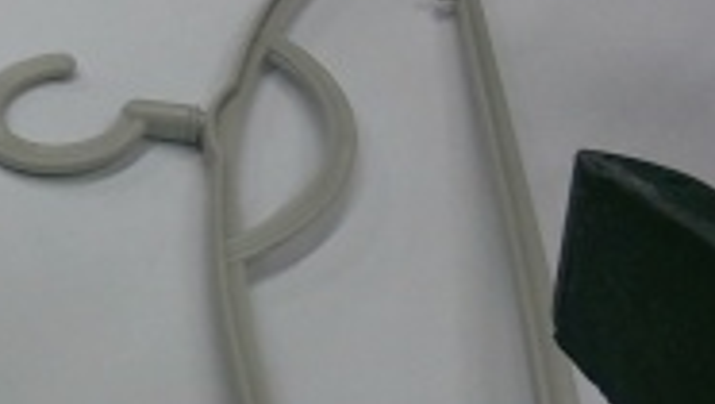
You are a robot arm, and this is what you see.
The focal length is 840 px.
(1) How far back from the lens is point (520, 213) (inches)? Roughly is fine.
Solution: 12 in.
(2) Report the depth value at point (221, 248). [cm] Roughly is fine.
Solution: 24 cm.
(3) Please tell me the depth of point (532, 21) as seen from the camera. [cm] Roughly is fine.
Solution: 40 cm.
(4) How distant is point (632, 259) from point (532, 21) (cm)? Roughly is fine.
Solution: 32 cm.
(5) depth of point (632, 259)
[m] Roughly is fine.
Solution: 0.10 m.
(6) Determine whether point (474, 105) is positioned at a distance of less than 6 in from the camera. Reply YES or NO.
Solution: NO.
